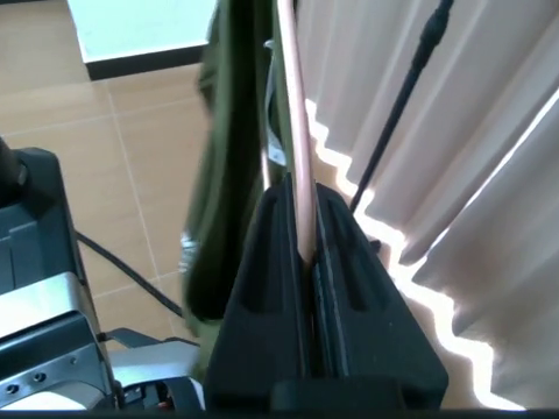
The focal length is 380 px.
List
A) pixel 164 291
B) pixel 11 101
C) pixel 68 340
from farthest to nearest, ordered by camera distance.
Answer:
pixel 11 101, pixel 164 291, pixel 68 340

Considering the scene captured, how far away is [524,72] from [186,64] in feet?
5.15

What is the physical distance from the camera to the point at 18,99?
1.64m

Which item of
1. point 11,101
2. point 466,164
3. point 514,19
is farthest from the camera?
point 11,101

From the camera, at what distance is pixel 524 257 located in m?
0.84

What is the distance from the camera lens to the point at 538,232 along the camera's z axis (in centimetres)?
79.2

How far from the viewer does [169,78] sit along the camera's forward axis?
5.734 ft

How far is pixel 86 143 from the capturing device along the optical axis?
1506 millimetres

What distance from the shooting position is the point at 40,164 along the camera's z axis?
1.651 ft

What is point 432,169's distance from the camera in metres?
0.99

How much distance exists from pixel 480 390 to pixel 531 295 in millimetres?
349

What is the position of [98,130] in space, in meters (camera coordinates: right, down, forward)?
(-0.745, -0.324, 1.546)

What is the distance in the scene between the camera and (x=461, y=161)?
0.90 meters

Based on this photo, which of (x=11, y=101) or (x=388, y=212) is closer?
(x=388, y=212)

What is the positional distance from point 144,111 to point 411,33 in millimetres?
1149

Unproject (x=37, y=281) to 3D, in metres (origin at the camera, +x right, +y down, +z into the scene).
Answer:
(-0.269, 0.080, 0.415)

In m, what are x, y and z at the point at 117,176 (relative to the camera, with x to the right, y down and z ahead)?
(-0.610, -0.125, 1.416)

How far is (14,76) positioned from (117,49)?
49.7 cm

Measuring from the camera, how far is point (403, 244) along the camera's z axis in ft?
4.02

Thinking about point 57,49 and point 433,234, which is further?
point 57,49

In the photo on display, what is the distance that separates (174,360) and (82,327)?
0.45 m

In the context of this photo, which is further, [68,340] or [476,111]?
[476,111]

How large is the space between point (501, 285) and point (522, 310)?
68mm
